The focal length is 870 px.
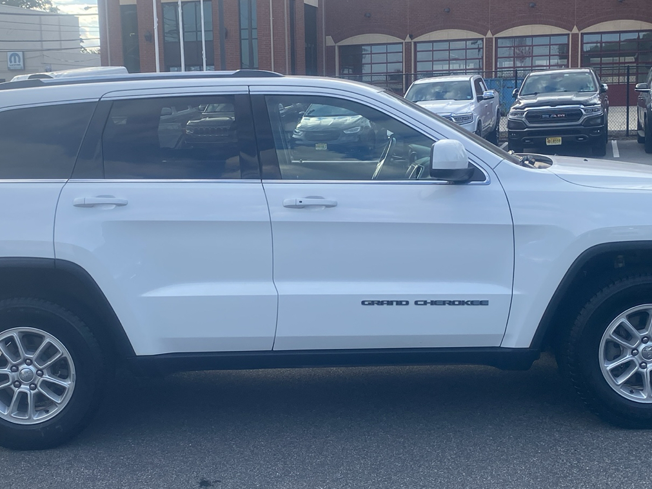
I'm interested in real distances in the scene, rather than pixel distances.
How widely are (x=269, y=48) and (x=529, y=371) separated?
1466 inches

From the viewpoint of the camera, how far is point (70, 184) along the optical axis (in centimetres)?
433

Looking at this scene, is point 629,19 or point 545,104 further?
point 629,19

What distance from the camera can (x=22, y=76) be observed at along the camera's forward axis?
5468mm

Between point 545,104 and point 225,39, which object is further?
point 225,39

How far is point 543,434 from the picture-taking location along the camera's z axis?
450 centimetres

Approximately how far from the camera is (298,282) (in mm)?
4310

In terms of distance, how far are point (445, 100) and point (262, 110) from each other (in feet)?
50.2

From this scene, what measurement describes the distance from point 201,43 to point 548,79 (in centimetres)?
2670

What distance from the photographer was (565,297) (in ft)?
14.8

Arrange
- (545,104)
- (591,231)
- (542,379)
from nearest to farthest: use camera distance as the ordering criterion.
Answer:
(591,231) < (542,379) < (545,104)

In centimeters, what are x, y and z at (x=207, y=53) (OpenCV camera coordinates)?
(-590, -956, 4336)

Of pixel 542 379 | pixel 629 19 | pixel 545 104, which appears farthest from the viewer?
pixel 629 19

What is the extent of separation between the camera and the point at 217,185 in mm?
4339

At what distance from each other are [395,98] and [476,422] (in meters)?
1.79

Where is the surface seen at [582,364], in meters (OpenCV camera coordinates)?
(1.29, 0.61, 4.43)

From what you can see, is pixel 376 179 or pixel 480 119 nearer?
pixel 376 179

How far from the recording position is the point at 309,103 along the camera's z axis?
14.8 feet

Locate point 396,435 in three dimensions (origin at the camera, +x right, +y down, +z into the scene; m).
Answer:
(0.37, 0.99, 4.54)

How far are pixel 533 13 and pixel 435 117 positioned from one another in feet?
131

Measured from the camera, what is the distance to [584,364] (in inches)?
174

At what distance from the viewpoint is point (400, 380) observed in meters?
5.42

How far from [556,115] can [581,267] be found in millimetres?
14515
